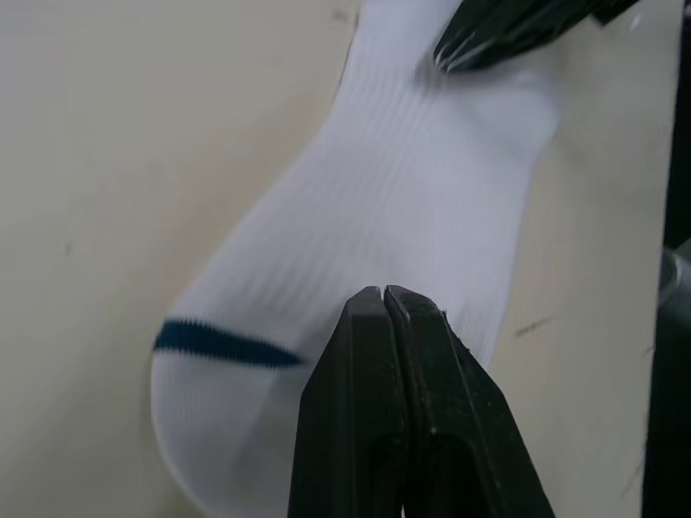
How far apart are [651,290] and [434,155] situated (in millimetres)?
101

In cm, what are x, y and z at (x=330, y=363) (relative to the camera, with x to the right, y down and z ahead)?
(-0.2, 1.7, 6.7)

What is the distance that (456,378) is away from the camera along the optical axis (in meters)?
0.063

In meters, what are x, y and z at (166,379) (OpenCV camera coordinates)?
(-0.037, 0.026, 0.090)

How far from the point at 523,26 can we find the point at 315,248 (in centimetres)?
11.1

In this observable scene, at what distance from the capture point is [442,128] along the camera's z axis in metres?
0.147

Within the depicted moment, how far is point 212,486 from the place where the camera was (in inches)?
3.21

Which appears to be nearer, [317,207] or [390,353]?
[390,353]

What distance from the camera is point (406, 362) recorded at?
2.61 inches

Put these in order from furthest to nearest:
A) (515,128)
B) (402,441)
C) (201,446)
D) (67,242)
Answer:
(515,128), (67,242), (201,446), (402,441)

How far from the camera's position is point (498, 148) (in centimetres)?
15.8

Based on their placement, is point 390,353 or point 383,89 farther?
point 383,89

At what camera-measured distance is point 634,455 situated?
0.126 metres

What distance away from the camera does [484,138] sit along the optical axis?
0.510 ft

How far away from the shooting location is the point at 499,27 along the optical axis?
5.73 inches

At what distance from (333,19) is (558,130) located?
0.111m

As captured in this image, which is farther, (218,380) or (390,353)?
(218,380)

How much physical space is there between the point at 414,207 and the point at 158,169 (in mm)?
77

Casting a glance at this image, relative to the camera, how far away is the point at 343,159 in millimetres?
127

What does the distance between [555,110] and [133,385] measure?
0.199m

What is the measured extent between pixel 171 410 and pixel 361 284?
0.050 meters

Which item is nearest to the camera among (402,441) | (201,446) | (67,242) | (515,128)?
(402,441)

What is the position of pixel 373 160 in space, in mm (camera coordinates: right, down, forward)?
(9, -29, 129)
